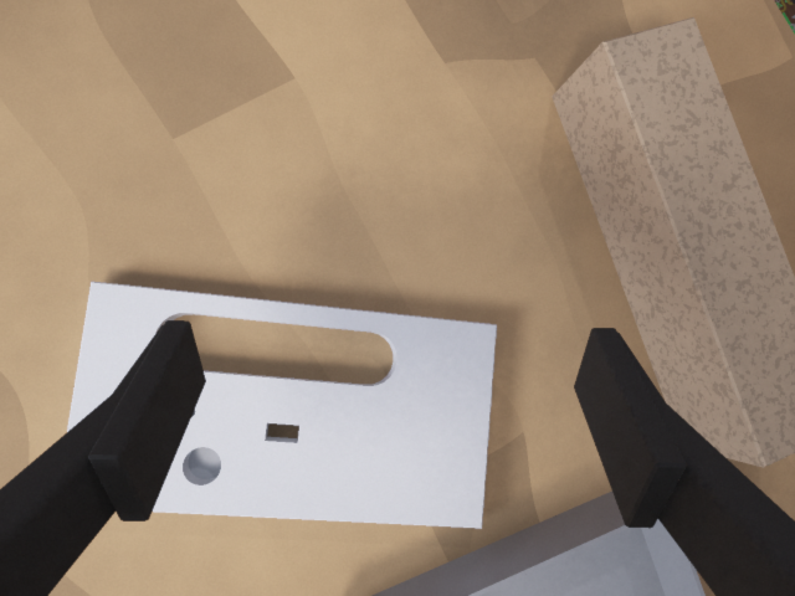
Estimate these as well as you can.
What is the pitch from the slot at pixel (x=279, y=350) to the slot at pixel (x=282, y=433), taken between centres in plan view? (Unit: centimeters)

3.0 cm

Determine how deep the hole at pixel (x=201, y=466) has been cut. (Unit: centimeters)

0.9 cm

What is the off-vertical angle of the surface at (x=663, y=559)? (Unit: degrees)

0°

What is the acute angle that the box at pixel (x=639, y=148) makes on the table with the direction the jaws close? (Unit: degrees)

69°

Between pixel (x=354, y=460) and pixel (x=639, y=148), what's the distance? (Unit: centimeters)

15.5 cm

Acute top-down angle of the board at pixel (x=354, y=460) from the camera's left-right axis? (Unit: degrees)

5°

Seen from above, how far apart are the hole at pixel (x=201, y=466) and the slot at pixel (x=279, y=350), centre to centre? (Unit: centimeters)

4.9 cm

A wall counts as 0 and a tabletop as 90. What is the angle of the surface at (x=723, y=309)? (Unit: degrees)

90°

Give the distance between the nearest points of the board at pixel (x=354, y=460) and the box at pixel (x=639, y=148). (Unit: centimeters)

6.3 cm

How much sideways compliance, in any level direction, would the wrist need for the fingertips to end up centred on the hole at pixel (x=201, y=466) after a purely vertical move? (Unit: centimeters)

7.0 cm

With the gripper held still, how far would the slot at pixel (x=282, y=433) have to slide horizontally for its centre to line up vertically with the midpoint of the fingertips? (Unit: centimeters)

4.1 cm

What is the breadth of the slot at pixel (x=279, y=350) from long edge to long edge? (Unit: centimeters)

2.1 cm

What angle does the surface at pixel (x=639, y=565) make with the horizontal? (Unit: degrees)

0°

